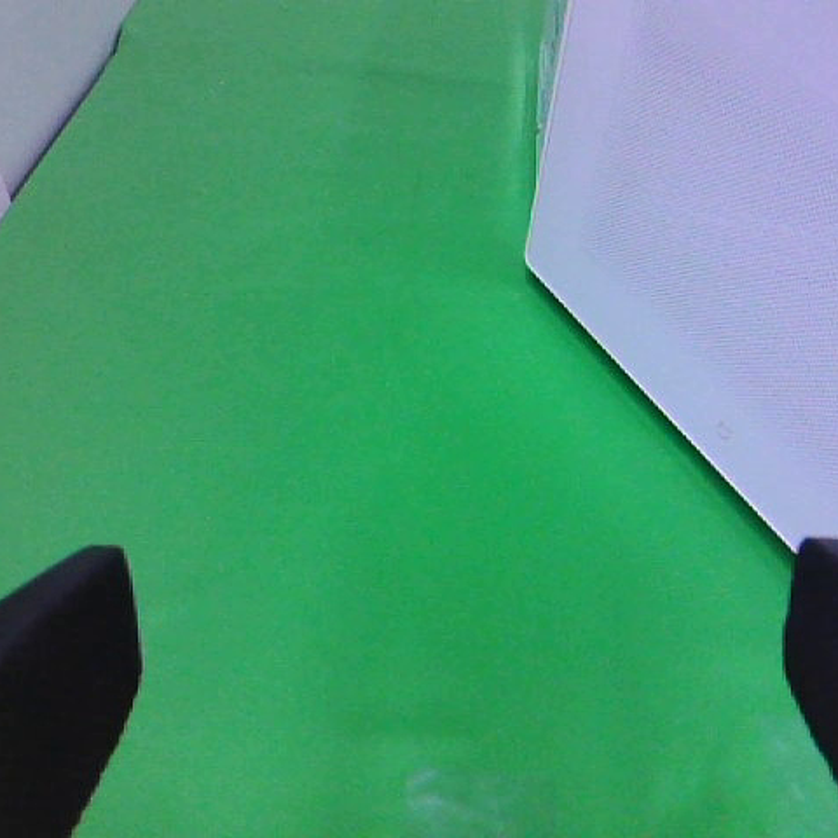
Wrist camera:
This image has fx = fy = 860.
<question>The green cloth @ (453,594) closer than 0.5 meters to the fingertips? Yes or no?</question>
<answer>Yes</answer>
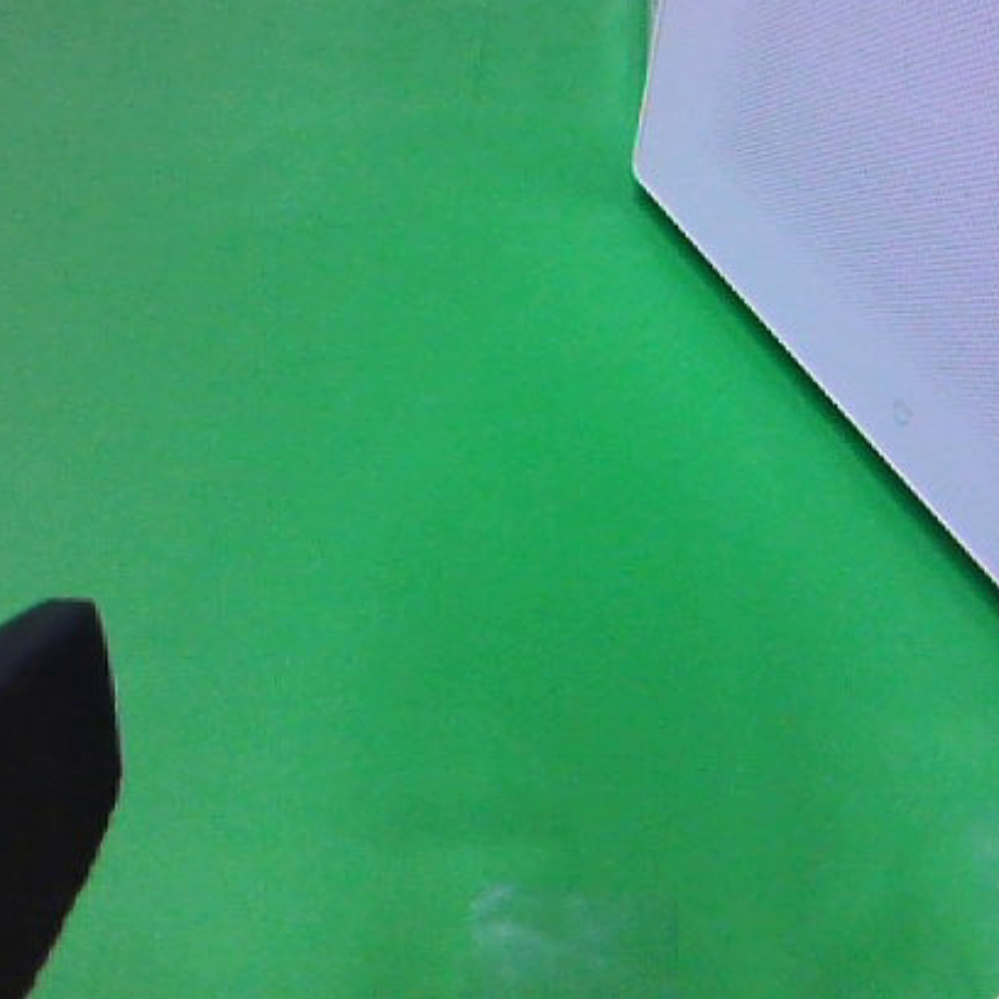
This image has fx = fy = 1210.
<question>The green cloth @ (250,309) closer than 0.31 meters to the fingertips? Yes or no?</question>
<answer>No</answer>
